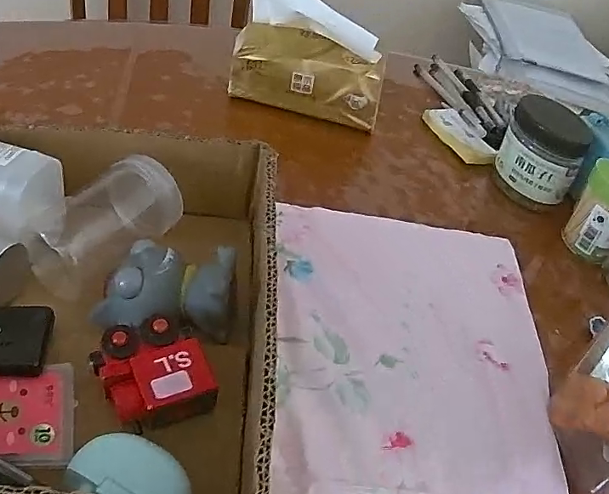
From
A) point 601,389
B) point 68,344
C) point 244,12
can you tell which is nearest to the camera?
point 68,344

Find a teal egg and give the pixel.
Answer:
[131,468]

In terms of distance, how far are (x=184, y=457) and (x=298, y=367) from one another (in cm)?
9.5

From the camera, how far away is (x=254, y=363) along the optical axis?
295mm

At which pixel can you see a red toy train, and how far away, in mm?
[158, 378], 283 mm

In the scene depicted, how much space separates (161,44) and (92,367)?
431 mm

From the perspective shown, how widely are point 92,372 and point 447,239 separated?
28.1 centimetres

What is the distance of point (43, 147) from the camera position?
0.373 m

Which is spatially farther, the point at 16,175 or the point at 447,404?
the point at 447,404

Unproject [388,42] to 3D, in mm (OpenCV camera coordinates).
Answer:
(206, -462, 1382)

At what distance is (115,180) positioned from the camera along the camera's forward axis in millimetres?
357

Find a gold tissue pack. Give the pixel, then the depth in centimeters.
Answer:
(305,79), 53.6 centimeters

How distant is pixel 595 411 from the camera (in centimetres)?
35.0

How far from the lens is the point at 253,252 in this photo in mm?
401

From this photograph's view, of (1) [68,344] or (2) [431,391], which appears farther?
(2) [431,391]

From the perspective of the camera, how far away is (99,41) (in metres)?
0.614

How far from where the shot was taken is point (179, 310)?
32.5 cm

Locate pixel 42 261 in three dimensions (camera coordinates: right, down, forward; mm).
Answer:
(-142, 6, 325)

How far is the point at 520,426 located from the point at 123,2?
1.122 metres

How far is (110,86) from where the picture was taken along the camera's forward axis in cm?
55.0
